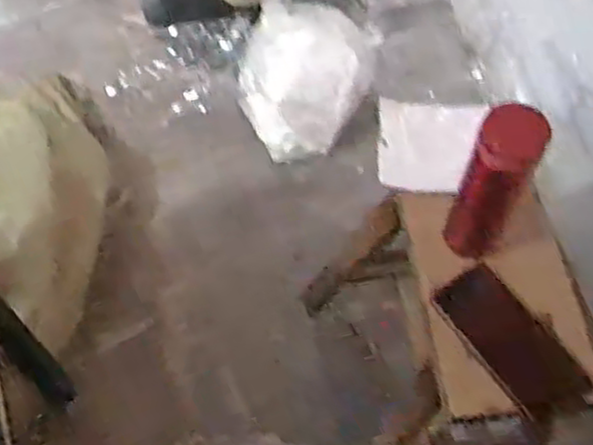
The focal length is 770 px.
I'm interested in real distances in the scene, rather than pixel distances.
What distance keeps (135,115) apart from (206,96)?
13.6 centimetres

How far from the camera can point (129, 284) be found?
48.02 inches

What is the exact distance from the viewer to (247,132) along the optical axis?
4.562ft

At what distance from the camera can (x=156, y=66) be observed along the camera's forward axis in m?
1.47

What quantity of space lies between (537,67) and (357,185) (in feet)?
1.18

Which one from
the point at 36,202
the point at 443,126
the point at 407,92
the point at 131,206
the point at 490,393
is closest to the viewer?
the point at 490,393

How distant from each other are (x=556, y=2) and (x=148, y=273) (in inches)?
30.39

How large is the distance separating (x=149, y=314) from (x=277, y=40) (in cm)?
49.8

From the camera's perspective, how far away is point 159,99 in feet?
4.75

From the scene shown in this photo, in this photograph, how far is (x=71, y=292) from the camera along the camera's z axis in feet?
3.73

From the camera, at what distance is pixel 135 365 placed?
1.17m

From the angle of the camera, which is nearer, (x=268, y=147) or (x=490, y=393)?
(x=490, y=393)

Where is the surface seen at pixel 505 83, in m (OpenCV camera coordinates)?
(0.378, -0.252, 1.418)

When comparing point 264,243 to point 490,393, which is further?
point 264,243

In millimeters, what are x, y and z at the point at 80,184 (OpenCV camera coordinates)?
(-332, -58, 1178)

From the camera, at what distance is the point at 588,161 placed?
1.20 meters

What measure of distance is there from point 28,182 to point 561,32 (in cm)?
85.0

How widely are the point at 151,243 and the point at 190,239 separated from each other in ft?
0.22

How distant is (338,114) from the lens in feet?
4.35

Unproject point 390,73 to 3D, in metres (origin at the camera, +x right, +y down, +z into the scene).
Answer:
(0.169, -0.270, 1.409)

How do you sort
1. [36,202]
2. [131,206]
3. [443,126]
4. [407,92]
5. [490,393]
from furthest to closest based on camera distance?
[407,92]
[131,206]
[36,202]
[443,126]
[490,393]

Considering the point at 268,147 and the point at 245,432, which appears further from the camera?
the point at 268,147

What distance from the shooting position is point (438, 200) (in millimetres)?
833
